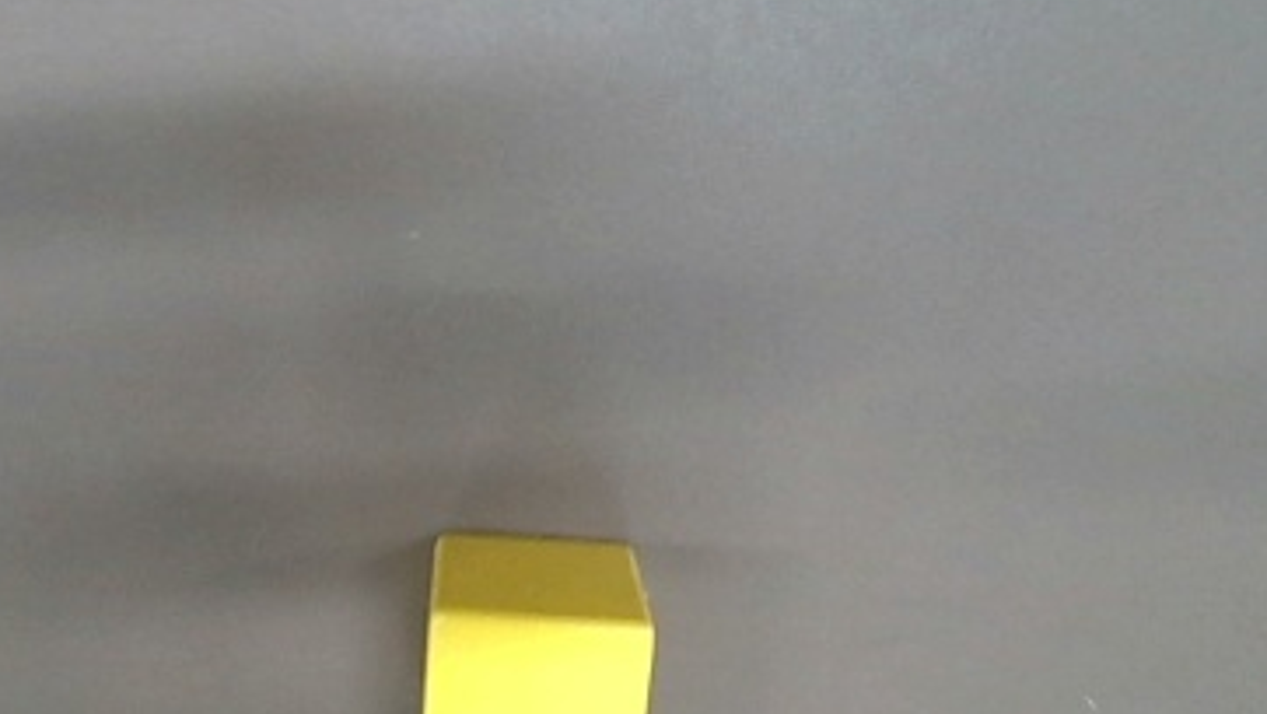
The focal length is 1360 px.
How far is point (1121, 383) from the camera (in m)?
0.325
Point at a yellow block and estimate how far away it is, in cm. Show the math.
Location: (540, 677)
Opposite edges: (421, 673), (652, 688)
Apparent size = sqrt((652 - 421)^2 + (688 - 673)^2) = 231 px
Physical size: about 5.0 cm
Depth = focal length * physical size / apparent size = 1360 * 5.0 / 231 = 29.4 cm
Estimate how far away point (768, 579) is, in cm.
34.0
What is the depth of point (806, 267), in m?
0.321
